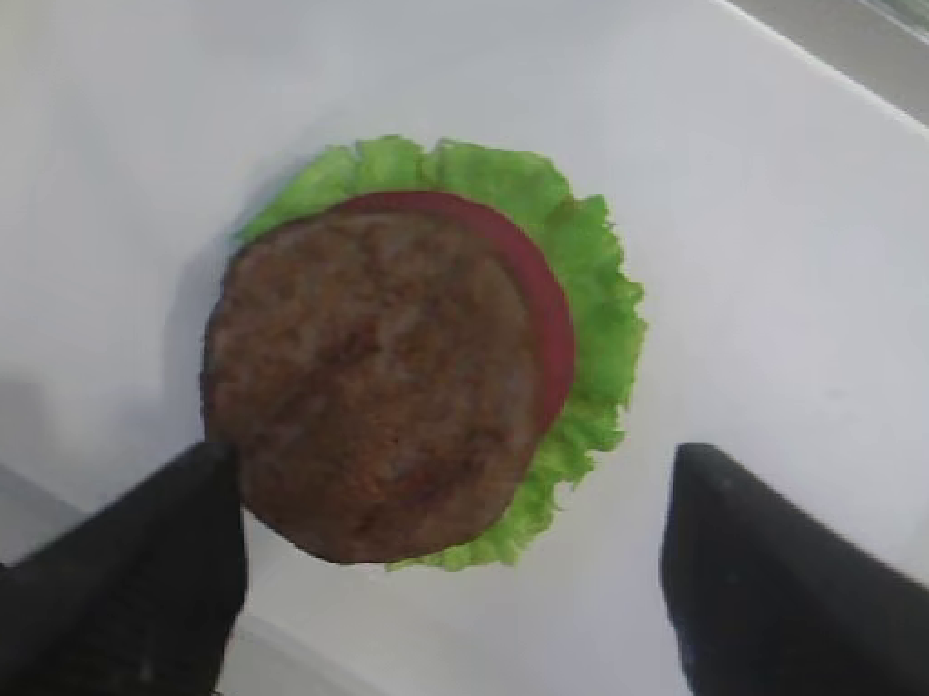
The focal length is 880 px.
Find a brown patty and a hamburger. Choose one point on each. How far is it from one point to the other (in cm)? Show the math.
Brown patty: pixel (373, 371), depth: about 22.5 cm
Hamburger: pixel (426, 328), depth: about 22.4 cm
Difference across the image: about 1.7 cm
Depth difference = 22.5 - 22.4 = 0.1 cm
Straight-line distance = sqrt(difference across the image^2 + depth difference^2) = sqrt(1.7^2 + 0.1^2) = 1.7 cm
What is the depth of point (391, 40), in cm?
26.7
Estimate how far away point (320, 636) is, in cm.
26.4
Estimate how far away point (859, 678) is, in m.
0.069
